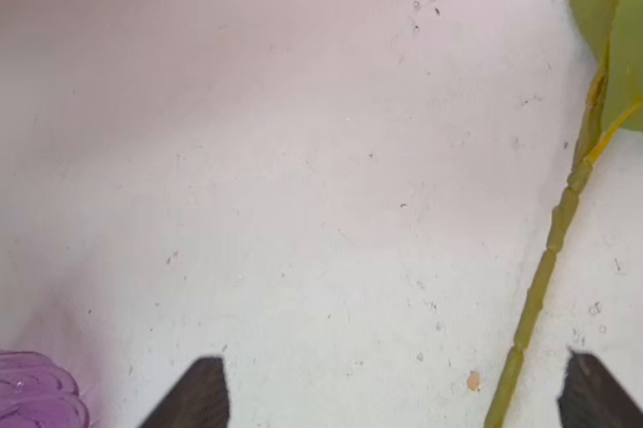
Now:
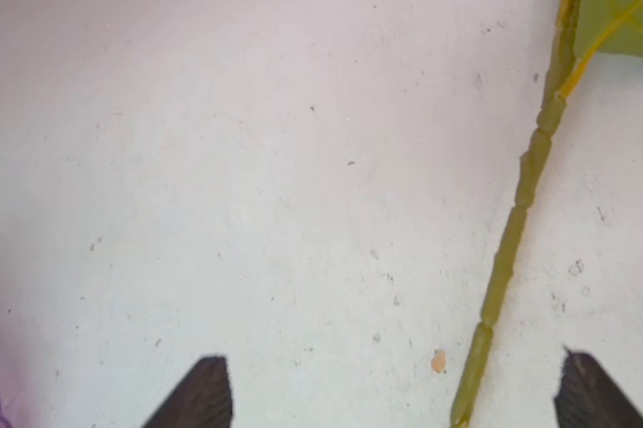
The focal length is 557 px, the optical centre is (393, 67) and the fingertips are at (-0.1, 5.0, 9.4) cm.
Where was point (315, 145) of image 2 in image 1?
[372, 187]
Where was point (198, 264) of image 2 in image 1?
[263, 282]
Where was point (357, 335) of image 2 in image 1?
[402, 354]
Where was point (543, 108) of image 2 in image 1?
[572, 170]
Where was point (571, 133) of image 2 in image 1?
[595, 194]
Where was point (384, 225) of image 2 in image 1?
[430, 260]
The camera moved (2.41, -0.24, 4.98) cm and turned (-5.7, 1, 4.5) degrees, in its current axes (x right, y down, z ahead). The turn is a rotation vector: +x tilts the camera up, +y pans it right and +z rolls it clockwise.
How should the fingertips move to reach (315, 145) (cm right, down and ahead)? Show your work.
Same point in image 1: (372, 187)
Lens distortion: small
Corrected for the turn = (372, 187) rotated by (5.7, -1, -4.5) degrees = (370, 132)
Parallax in x = 370 - 315 = 55 px
Pixels from centre = 370 - 393 = -23 px
Depth = (focal length · move right - pixels from centre · move ahead) / parallax = (557 · 2.41 - (-23) · 4.98) / 55 = (1342.37 - (-114.54)) / 55 = 1456.91 / 55 = 26.5 cm
Right of the camera ≈ -3.7 cm
Down from the camera ≈ 3.5 cm
Offset = (right, down, depth) - fingertips = (-3.7, 3.5, 26.5) - (-0.1, 5.0, 9.4) = (-3.6, -1.5, 17.1) cm
Between the fingers? no
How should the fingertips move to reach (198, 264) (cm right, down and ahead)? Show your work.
Same point in image 1: (263, 282)
Lens distortion: small
Corrected for the turn = (263, 282) rotated by (5.7, -1, -4.5) degrees = (272, 231)
Parallax in x = 272 - 198 = 74 px
Pixels from centre = 272 - 393 = -121 px
Depth = (focal length · move right - pixels from centre · move ahead) / parallax = (557 · 2.41 - (-121) · 4.98) / 74 = (1342.37 - (-602.58)) / 74 = 1944.95 / 74 = 26.3 cm
Right of the camera ≈ -9.2 cm
Down from the camera ≈ 8.7 cm
Offset = (right, down, depth) - fingertips = (-9.2, 8.7, 26.3) - (-0.1, 5.0, 9.4) = (-9.1, 3.7, 16.9) cm
Between the fingers? no
